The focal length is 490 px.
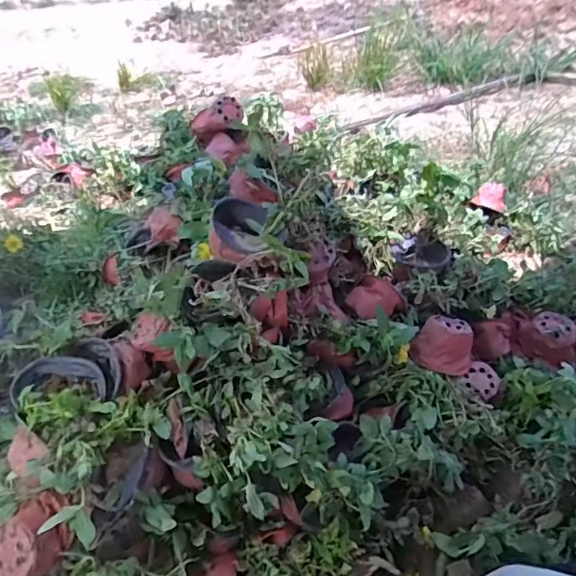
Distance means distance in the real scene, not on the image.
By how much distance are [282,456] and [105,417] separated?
0.213m

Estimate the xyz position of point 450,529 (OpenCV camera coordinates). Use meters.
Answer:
(0.231, 0.343, 0.688)

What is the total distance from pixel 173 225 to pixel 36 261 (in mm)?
882

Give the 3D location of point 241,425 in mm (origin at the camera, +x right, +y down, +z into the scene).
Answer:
(-57, 171, 601)

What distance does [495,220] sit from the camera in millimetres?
1412

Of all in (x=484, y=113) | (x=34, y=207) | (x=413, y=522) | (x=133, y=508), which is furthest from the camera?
(x=484, y=113)

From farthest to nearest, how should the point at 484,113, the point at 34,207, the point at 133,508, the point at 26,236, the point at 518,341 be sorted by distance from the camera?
the point at 484,113
the point at 34,207
the point at 26,236
the point at 518,341
the point at 133,508

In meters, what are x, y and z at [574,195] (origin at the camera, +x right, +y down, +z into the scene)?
(1.051, -0.339, 1.777)

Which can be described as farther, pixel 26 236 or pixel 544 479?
pixel 26 236

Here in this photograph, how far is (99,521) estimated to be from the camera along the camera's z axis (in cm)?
59.6

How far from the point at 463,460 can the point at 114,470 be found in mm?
509

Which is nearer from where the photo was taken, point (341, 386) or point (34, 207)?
point (341, 386)

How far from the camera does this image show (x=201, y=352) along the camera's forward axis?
603mm

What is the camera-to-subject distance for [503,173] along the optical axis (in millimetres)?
1519

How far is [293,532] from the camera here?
2.234ft

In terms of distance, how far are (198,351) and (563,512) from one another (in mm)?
557

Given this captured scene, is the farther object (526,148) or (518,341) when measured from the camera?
(526,148)

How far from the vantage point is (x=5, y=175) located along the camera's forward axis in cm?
204.8

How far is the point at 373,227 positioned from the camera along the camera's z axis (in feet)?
2.845

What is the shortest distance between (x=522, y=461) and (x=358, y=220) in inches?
18.03

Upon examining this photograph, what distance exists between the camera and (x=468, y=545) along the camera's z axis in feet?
2.159

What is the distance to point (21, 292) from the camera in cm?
126.2

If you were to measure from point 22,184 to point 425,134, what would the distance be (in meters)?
1.820
